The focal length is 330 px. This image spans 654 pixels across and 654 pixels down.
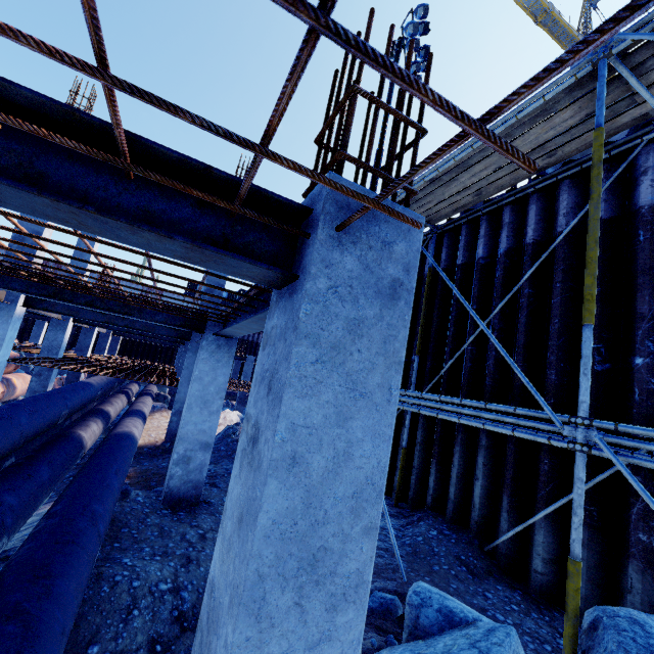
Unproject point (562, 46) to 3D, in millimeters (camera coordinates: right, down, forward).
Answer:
(32549, -38762, 45188)

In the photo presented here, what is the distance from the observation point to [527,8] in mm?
42188

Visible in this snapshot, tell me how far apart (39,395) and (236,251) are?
249 inches

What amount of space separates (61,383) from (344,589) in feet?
83.7

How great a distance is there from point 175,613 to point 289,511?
3.30 m

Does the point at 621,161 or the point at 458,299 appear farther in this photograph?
the point at 458,299

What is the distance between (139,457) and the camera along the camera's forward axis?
930cm

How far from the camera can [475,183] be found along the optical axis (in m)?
5.95

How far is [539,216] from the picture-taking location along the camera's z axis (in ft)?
18.2

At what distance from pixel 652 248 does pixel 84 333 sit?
2173cm

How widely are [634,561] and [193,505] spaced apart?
6061 mm

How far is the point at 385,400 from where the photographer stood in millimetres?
1622

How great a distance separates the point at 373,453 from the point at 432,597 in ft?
7.42

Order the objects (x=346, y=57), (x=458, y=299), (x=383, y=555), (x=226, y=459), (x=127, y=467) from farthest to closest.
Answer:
(x=226, y=459) > (x=458, y=299) > (x=127, y=467) > (x=383, y=555) > (x=346, y=57)

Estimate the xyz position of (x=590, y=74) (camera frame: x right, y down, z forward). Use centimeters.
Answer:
(303, -291, 376)

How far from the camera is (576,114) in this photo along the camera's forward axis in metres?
4.32

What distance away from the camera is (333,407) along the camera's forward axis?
1.50 meters

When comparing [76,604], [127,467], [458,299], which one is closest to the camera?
[76,604]

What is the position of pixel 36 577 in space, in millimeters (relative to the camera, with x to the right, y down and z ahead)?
(-2179, 1881, 2451)

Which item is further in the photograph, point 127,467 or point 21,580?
point 127,467

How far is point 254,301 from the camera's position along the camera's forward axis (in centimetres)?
391

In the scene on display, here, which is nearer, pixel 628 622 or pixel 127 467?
pixel 628 622

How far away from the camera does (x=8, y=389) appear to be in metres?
15.1
